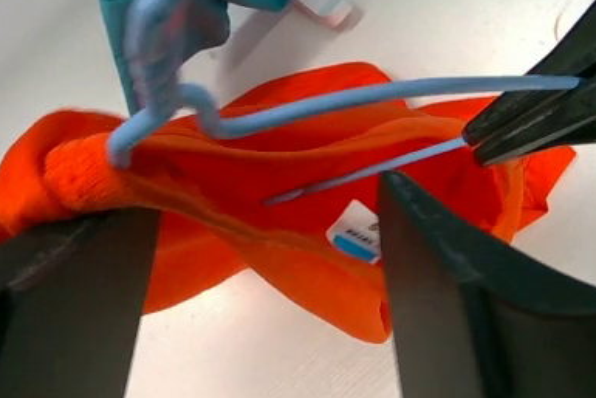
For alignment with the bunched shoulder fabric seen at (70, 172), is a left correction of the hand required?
yes
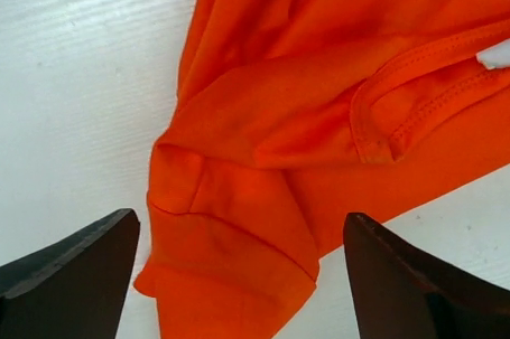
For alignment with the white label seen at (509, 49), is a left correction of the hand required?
no
